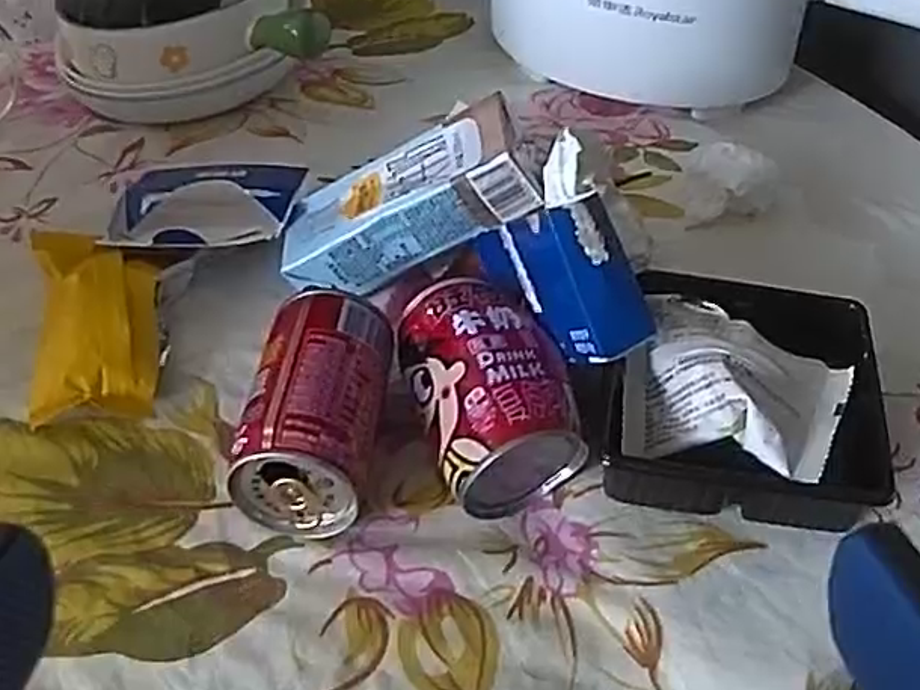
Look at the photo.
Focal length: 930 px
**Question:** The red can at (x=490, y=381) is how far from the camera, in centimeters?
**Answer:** about 33.1 cm

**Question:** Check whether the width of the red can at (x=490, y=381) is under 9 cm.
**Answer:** yes

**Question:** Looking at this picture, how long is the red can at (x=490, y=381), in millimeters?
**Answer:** about 92 mm

